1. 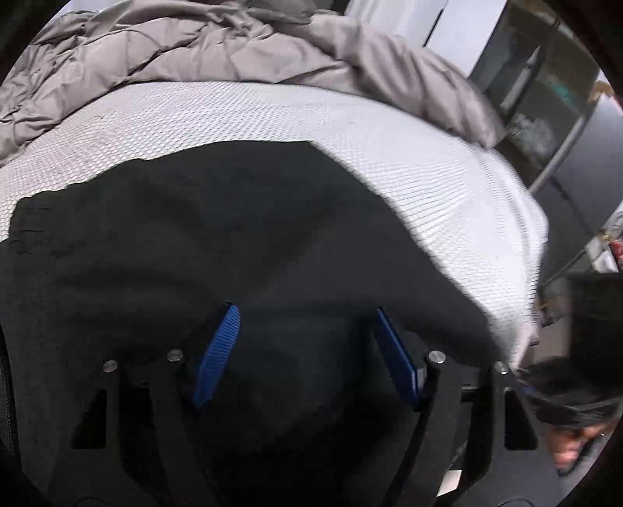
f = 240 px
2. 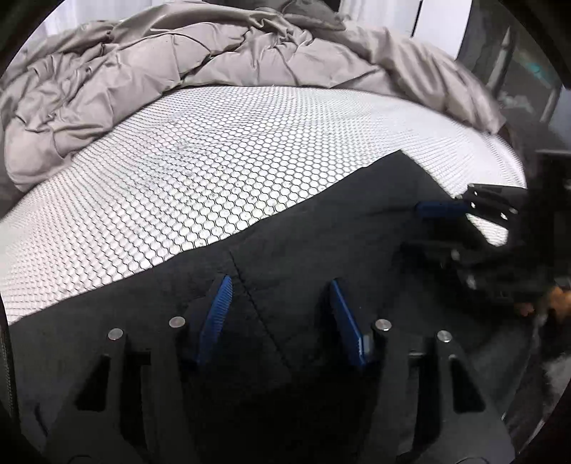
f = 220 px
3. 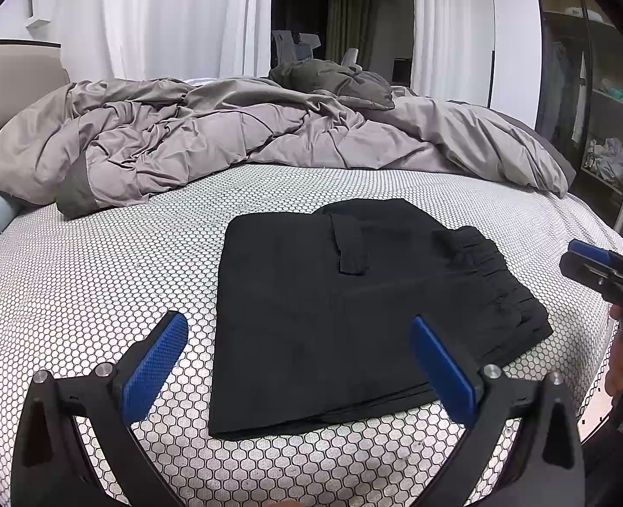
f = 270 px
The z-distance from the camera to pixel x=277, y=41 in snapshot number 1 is forty-two centimetres.
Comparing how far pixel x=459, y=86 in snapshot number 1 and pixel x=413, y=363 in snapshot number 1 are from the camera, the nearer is pixel x=413, y=363 in snapshot number 1.
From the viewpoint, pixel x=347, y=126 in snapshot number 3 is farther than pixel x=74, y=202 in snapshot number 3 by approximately thirty-five centimetres.
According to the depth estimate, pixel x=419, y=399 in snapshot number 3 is seventeen centimetres from the camera.
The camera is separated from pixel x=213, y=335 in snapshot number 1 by nine centimetres.
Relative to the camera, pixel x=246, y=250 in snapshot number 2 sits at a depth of sixteen centimetres.
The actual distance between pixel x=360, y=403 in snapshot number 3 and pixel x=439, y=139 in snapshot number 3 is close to seventy-one centimetres.
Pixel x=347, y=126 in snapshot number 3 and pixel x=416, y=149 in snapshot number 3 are twenty-one centimetres apart.
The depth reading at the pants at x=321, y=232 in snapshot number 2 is seventeen centimetres.
